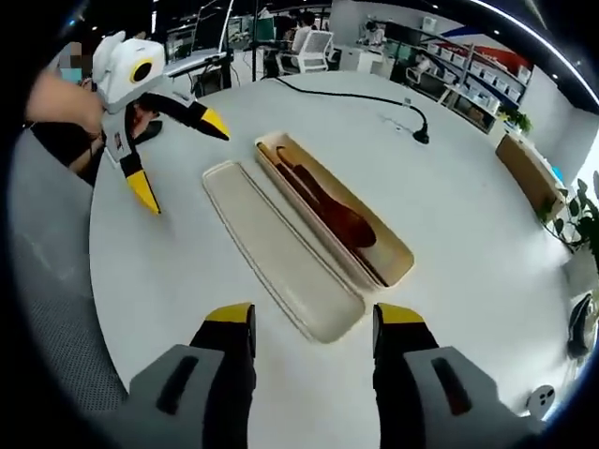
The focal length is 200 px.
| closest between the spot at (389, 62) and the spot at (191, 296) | spot at (191, 296) |
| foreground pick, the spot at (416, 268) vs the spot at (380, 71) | spot at (416, 268) |
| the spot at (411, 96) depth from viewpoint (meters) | 0.574 |
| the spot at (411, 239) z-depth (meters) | 0.193 |
